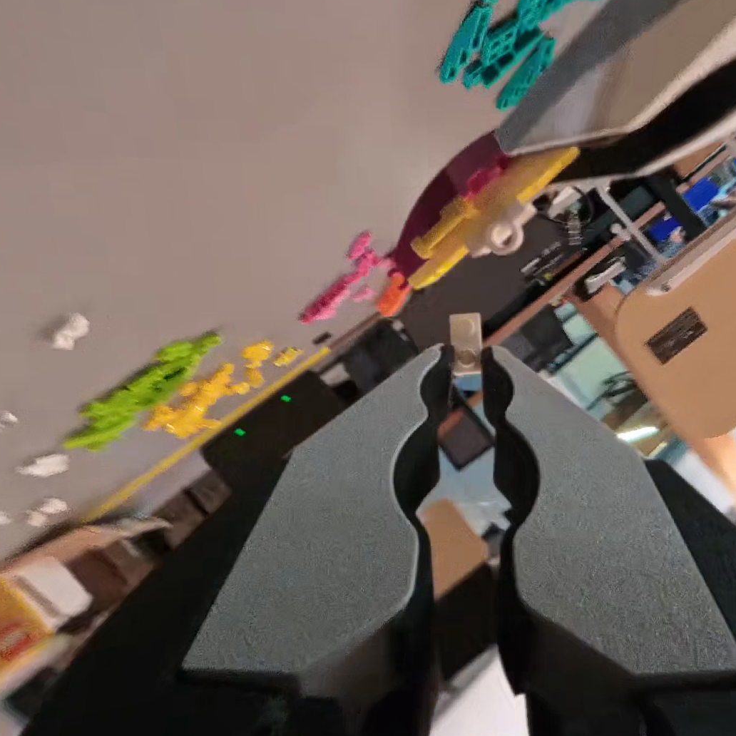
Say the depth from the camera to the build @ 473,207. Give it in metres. It's 0.125 m away.
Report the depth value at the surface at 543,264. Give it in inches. The surface at 543,264 sits about 28.9 in away.
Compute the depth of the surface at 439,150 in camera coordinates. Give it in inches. Approximately 12.2 in.
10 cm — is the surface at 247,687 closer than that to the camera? Yes
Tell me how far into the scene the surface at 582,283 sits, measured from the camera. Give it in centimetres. Estimated at 256.3 cm.
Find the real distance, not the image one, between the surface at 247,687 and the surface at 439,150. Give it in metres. Best guess: 0.293 m.
